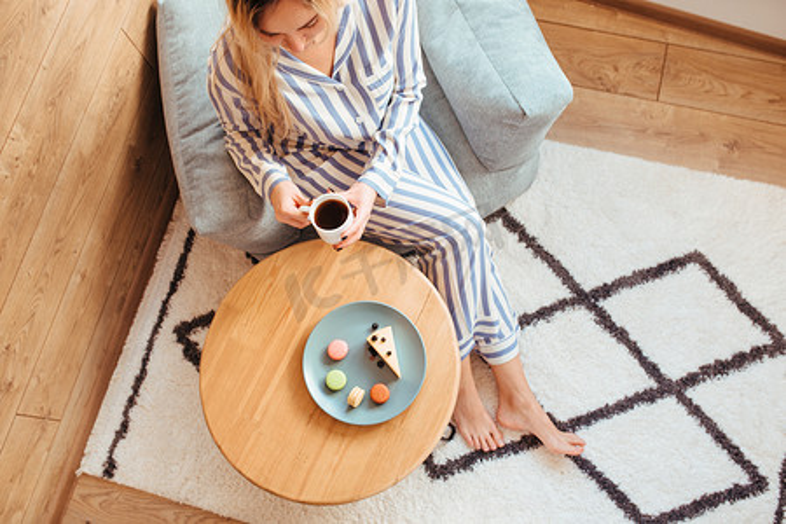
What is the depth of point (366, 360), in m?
1.40
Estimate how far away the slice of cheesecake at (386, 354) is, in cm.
138.0
